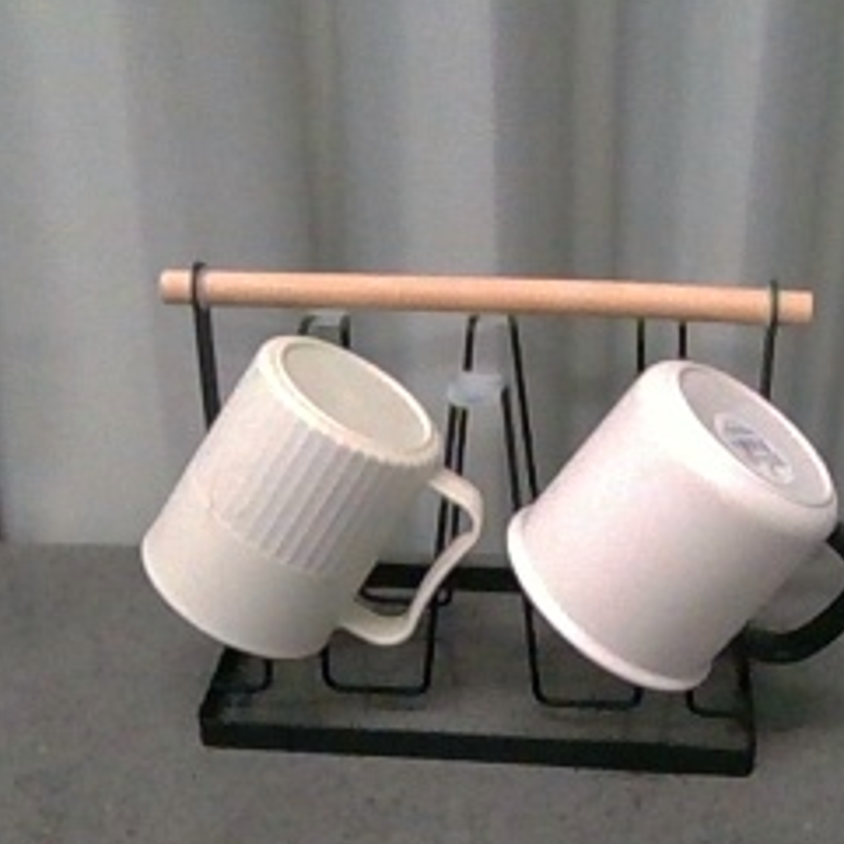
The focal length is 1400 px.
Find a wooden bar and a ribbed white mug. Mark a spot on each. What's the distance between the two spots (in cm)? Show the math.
Wooden bar: at (229, 288), depth ≈ 54.7 cm
Ribbed white mug: at (323, 453), depth ≈ 48.2 cm
Offset across the image ≈ 8.4 cm
Depth offset = 54.7 - 48.2 = 6.5 cm
Distance = √(offset across the image² + depth offset²) = √(8.4² + 6.5²) = 10.6 cm
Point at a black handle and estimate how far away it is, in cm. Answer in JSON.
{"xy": [765, 646], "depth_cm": 54.0}
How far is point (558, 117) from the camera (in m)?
0.632
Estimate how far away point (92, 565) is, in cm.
69.8
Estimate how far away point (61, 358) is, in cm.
67.3
